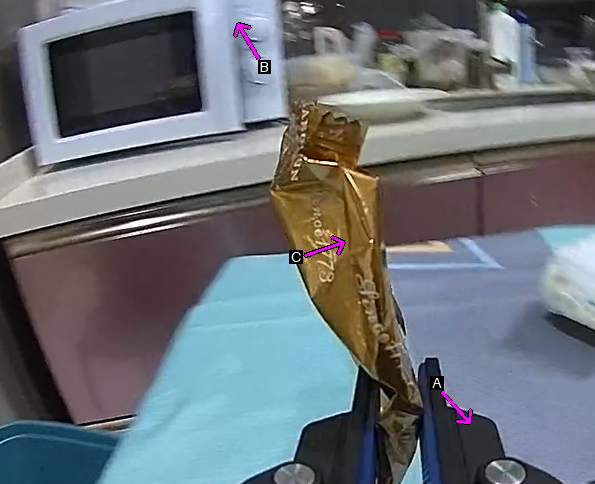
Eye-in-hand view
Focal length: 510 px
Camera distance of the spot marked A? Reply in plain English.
The depth is 8.9 cm.
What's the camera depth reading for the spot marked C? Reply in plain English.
Somewhere near 10.5 cm.
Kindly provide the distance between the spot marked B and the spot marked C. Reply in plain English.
My estimate is 79.9 cm.
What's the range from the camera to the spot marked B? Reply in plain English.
80.6 cm, roughly.
